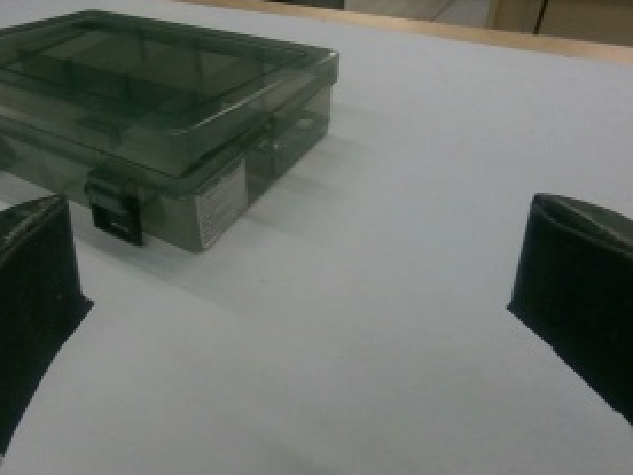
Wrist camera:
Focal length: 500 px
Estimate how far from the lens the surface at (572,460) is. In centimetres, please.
around 15.4 cm
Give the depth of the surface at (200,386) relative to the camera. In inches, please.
around 6.5 in
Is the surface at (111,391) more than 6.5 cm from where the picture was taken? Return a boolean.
true
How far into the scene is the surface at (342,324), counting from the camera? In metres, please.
around 0.189 m
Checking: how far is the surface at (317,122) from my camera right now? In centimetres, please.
around 27.9 cm
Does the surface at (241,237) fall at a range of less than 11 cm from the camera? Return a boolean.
false
